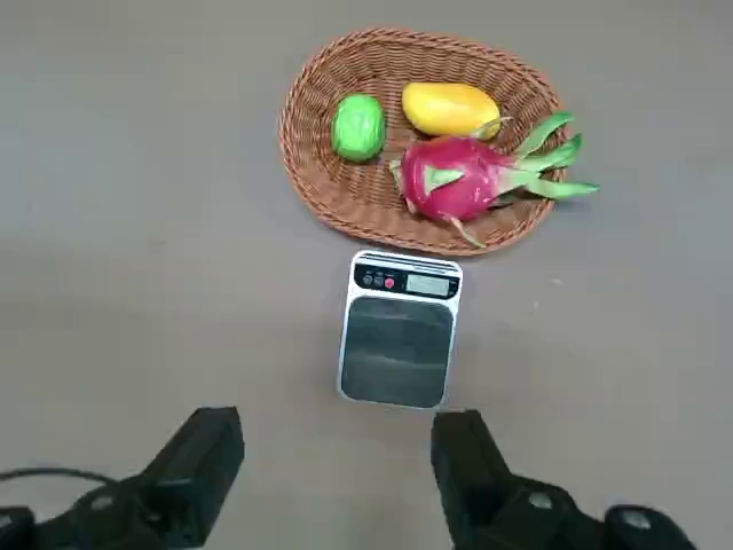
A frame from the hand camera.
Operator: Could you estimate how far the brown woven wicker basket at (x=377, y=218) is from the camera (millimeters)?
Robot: Roughly 567 mm.
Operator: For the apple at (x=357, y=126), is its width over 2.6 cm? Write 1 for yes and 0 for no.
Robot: 1
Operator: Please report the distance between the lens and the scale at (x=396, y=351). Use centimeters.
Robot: It's 59.3 cm away.
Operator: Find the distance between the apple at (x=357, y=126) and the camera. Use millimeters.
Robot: About 510 mm from the camera.
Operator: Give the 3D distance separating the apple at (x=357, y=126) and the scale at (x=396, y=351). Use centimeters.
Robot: Close to 28.9 cm.
